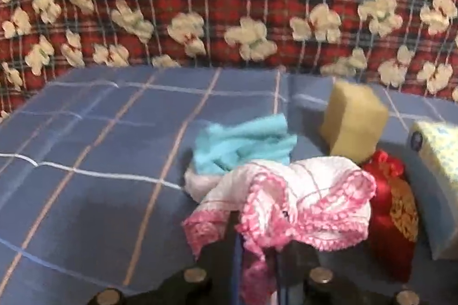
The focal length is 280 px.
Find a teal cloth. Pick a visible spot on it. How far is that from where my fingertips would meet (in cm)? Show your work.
Where the fingertips would meet: pixel (258, 222), depth ~ 13.1 cm
Teal cloth: pixel (221, 148), depth ~ 18.7 cm
Ahead = object depth - fingertip depth = 18.7 - 13.1 = 5.6 cm
Right of the fingertips ~ -2.4 cm
Down from the fingertips ~ -3.5 cm
Total distance = sqrt(ahead**2 + right**2 + down**2) = sqrt(5.6**2 + (-2.4)**2 + (-3.5)**2) = 7.0 cm
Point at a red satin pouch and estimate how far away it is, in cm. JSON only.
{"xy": [394, 220], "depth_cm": 15.8}
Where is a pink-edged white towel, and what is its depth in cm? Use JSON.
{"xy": [314, 201], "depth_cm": 12.8}
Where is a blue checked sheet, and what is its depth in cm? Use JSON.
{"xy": [70, 203], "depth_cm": 18.3}
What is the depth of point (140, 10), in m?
0.36
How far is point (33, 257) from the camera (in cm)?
13.8
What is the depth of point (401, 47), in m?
0.40
